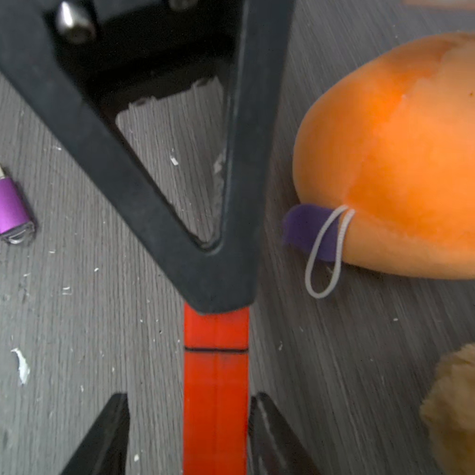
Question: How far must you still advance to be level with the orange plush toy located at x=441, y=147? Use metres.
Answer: The orange plush toy located at x=441, y=147: 0.05 metres.

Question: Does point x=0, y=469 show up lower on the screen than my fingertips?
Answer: Yes.

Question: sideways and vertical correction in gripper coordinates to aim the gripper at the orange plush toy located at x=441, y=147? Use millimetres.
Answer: Move the gripper 89 millimetres to the right and 61 millimetres up.

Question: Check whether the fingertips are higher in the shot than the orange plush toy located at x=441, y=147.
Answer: No.

